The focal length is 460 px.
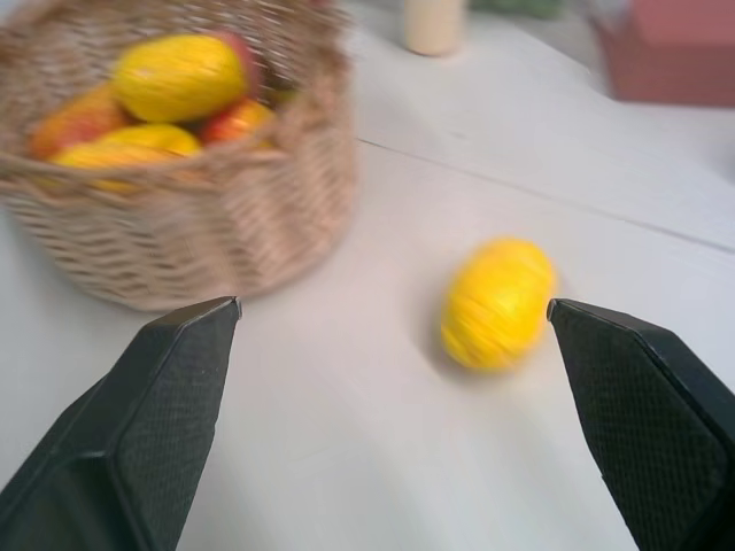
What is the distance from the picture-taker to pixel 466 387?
0.722ft

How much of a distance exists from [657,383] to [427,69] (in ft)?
1.272

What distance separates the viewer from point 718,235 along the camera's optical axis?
27.6 cm

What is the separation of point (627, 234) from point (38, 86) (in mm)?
366

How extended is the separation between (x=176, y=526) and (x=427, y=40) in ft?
1.376

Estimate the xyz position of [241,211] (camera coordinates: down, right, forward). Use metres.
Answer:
(-0.027, -0.050, 0.189)

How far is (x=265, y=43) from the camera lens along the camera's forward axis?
300 mm

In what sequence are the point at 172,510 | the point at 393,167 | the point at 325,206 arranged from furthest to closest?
the point at 393,167 > the point at 325,206 > the point at 172,510

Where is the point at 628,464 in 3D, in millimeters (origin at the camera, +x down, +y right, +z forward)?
(31, 43, 72)

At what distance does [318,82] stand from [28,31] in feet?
0.618

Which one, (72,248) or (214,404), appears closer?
(214,404)

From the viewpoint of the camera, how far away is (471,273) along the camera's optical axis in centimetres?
21.2

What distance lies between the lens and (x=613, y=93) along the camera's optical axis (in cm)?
36.9

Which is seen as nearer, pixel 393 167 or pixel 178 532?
pixel 178 532

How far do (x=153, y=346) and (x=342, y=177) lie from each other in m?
0.176

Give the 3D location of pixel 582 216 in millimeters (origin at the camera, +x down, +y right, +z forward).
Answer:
(-38, 143, 291)

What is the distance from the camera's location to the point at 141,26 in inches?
11.47

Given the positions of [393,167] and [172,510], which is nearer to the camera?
[172,510]

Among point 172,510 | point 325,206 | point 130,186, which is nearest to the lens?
point 172,510

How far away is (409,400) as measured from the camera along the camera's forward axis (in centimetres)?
21.9

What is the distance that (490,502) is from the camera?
18.6cm

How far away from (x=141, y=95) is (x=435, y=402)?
23.3 cm

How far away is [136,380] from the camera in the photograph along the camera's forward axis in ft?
0.206
